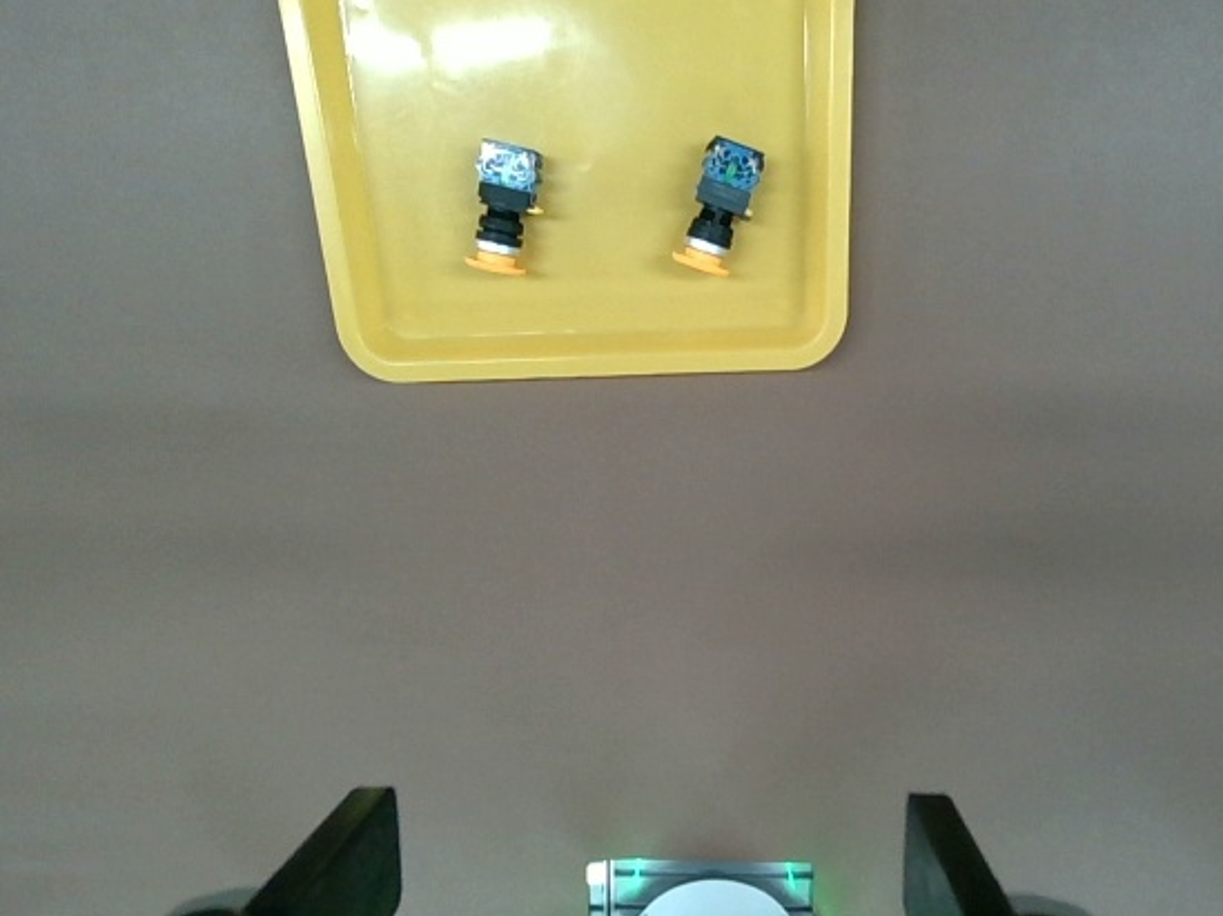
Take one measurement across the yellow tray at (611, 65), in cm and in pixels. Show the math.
Actual size: about 33.4 cm
Edge pixels: (310, 170), (849, 170)
Size in the image = 849 - 310 = 539 px
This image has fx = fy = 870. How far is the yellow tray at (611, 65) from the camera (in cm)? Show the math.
Distance = focal length * actual size / size in the image = 870 * 33.4 / 539 = 53.9 cm
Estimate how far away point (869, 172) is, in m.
0.556
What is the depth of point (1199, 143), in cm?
55.2
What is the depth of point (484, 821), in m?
0.723
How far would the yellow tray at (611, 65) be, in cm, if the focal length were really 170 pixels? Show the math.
Distance = focal length * actual size / size in the image = 170 * 33.4 / 539 = 10.5 cm
